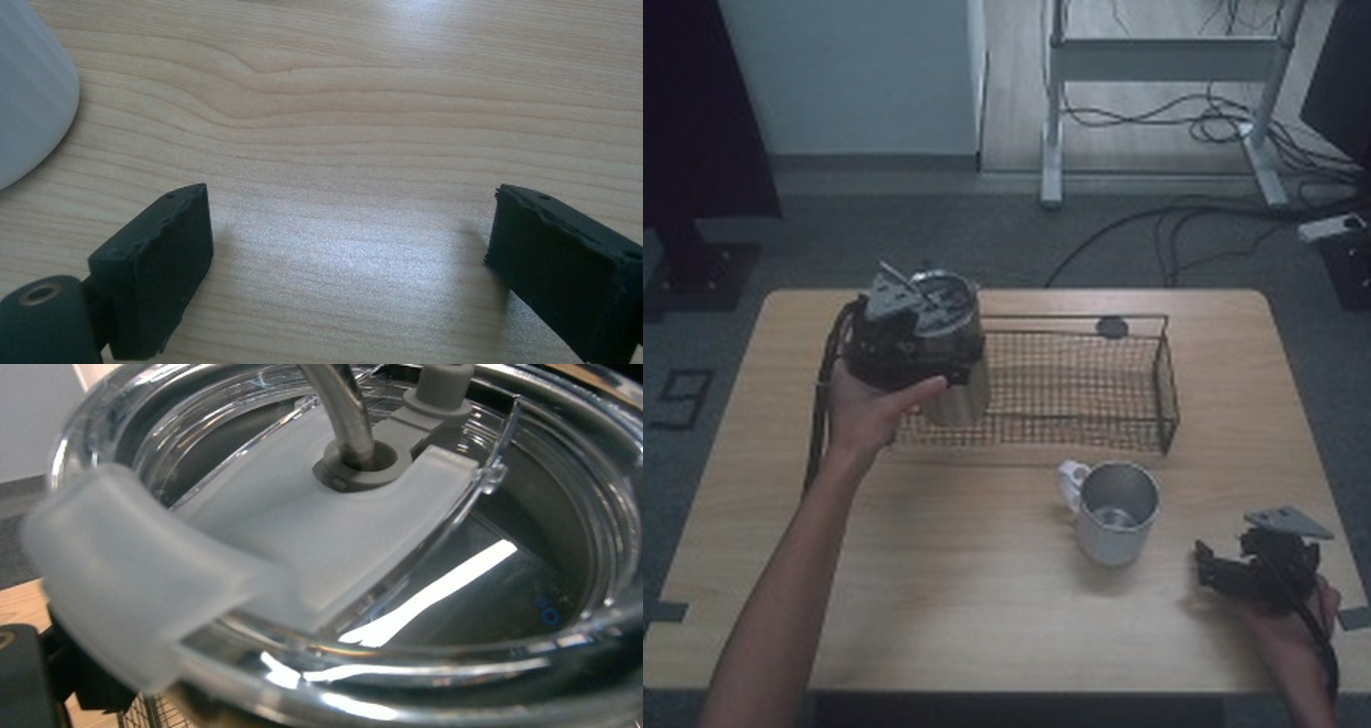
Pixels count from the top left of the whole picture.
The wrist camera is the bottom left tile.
**Question:** What distance separates point (15, 594) from the camera?
**Answer:** Around 1.1 feet.

**Question:** the depth at point (32, 486)?
**Answer:** Around 4.6 feet.

**Question:** Now find how far point (26, 440) is from point (17, 525).
**Answer:** Around 1.1 feet.

**Question:** Estimate the distance between the camera and point (17, 525).
**Answer:** Around 4.1 feet.

**Question:** In this picture, how far from the camera is point (37, 444)?
**Answer:** Around 4.4 feet.

